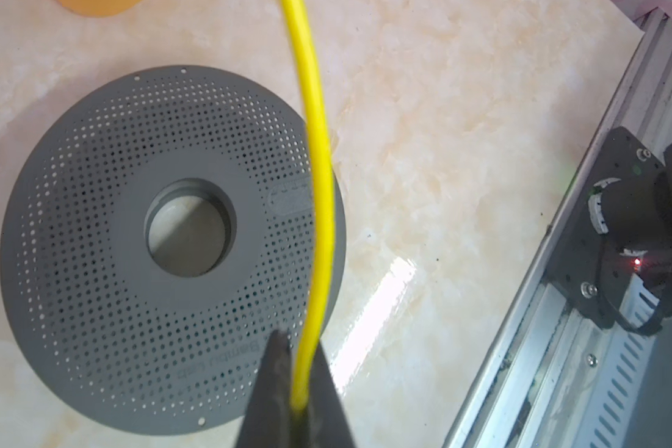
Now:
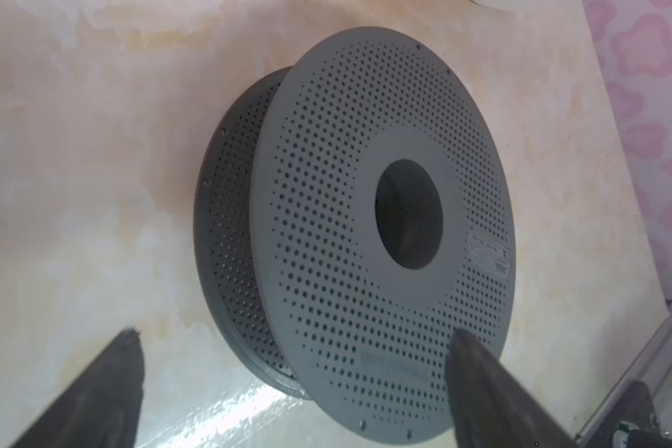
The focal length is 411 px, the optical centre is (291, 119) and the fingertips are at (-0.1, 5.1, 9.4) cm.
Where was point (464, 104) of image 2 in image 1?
[216, 84]
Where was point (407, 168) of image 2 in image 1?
[183, 184]
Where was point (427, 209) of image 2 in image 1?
[223, 198]
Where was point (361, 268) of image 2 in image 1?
[149, 311]
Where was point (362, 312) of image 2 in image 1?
[165, 342]
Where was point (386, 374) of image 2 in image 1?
[211, 371]
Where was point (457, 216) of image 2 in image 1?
[246, 190]
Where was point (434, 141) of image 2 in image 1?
[191, 146]
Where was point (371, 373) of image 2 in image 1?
[194, 381]
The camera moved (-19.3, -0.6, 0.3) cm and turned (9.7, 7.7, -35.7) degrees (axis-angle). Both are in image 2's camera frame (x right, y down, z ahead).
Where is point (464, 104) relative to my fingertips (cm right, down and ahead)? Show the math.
Same point in image 1: (216, 84)
Lens distortion: small
Without the rotation = (216, 84) rotated by (-9.7, -7.7, 35.7) degrees = (176, 94)
Disparity in x = 176 - 464 = -288 px
Pixels from centre = 176 - 291 = -115 px
Depth = (focal length × move right - pixels from centre × move ahead) / disparity = (411 × (-19.3) - (-115) × 0.3) / (-288) = (-7932.3 - (-34.5)) / (-288) = -7897.8 / (-288) = 27.4 cm
Right of the camera = (x - centre x) × depth / focal length = (464 - 291) × 27.4 / 411 = 11.5 cm
Down from the camera = (y - centre y) × depth / focal length = (104 - 119) × 27.4 / 411 = -1.0 cm
Offset = (right, down, depth) - fingertips = (11.5, -1.0, 27.4) - (-0.1, 5.1, 9.4) = (11.6, -6.1, 18.0) cm
Between the fingers? no
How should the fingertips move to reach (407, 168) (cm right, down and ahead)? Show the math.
Same point in image 1: (183, 184)
Lens distortion: small
Without the rotation = (183, 184) rotated by (-9.7, -7.7, 35.7) degrees = (80, 158)
Disparity in x = 80 - 407 = -327 px
Pixels from centre = 80 - 291 = -211 px
Depth = (focal length × move right - pixels from centre × move ahead) / disparity = (411 × (-19.3) - (-211) × 0.3) / (-327) = (-7932.3 - (-63.3)) / (-327) = -7869 / (-327) = 24.1 cm
Right of the camera ≈ 6.8 cm
Down from the camera ≈ 2.7 cm
Offset = (right, down, depth) - fingertips = (6.8, 2.7, 24.1) - (-0.1, 5.1, 9.4) = (6.9, -2.4, 14.7) cm
Between the fingers? no
